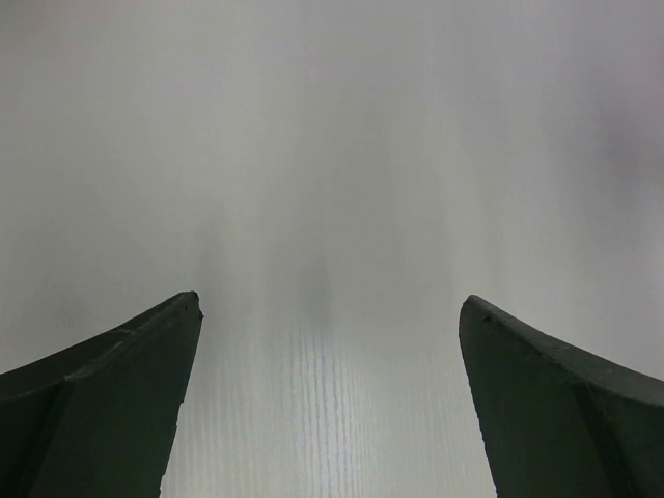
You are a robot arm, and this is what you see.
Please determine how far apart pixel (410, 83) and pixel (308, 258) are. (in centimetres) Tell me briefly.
The distance separating pixel (410, 83) and pixel (308, 258) is roughly 15.6cm.

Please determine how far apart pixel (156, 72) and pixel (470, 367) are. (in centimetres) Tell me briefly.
The distance separating pixel (156, 72) and pixel (470, 367) is roughly 23.1cm.

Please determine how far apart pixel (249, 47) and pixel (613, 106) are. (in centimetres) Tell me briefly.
The distance separating pixel (249, 47) and pixel (613, 106) is roughly 34.4cm.

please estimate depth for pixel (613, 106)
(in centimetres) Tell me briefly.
The range from the camera to pixel (613, 106) is 41.8cm.

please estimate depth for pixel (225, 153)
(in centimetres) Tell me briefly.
From where the picture was taken, pixel (225, 153) is about 26.2cm away.

